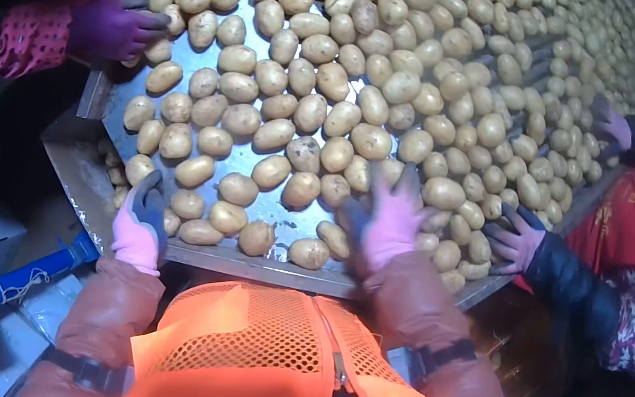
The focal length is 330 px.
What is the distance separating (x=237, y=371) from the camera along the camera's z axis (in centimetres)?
21.1

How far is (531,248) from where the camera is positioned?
1.672 feet

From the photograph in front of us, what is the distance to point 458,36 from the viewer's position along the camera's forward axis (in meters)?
0.501

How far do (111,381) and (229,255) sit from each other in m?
0.264

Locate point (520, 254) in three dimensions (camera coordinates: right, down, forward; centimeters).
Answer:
(38.9, 8.8, 51.6)

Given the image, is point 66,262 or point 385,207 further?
point 66,262

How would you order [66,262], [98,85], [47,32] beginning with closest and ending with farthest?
[47,32] < [98,85] < [66,262]

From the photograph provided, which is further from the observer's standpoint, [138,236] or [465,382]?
[138,236]

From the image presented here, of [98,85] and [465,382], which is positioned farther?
[98,85]

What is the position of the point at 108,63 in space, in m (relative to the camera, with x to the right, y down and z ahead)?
(-0.334, -0.244, 0.432)

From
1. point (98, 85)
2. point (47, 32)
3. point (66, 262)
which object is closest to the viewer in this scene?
point (47, 32)

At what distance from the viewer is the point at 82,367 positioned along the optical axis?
10.11 inches

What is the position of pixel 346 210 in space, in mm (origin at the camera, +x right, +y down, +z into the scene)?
(46, 18, 517)

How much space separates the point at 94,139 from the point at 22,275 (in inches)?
16.67

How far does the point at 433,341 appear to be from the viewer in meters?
0.346

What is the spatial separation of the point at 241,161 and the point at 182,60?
0.211 metres

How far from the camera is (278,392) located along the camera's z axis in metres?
0.191

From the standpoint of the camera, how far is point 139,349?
301 millimetres

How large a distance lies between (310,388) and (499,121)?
20.72 inches

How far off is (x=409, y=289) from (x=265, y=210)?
27.0 cm

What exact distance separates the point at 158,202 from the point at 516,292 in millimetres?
896

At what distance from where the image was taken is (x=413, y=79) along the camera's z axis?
1.565 ft

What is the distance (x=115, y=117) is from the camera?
0.480 m
